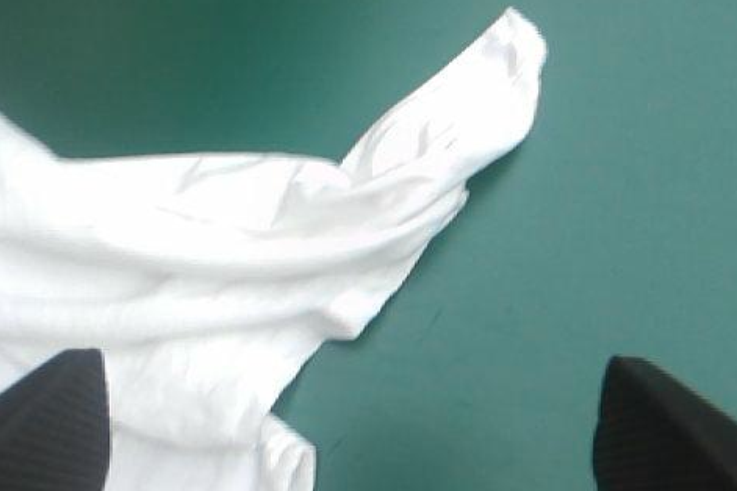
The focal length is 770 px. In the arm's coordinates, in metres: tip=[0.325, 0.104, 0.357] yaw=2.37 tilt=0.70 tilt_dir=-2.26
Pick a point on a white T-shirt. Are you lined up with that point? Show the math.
White T-shirt: pixel (207, 271)
Spot straight below the gripper: (382, 452)
Error right in the picture ≈ -0.093 m
Error up in the picture ≈ 0.090 m
Picture right, in the arm's axes = (cos(yaw), sin(yaw)) = (cos(2.37), sin(2.37)) = (-0.717, 0.697)
Picture up, in the arm's axes = (-sin(yaw), cos(yaw)) = (-0.697, -0.717)
Move = error right × picture right + error up × picture up = -0.093 × (-0.717, 0.697) + 0.090 × (-0.697, -0.717) = (0.004, -0.129) m
Target = tip + move = (0.325, 0.104) + (0.004, -0.129) = (0.329, -0.025) m
Distance to move = √(0.004² + (-0.129)²) = 0.129 m
Lined up (within 0.02 m)? 0.129 ≥ 0.02, so no
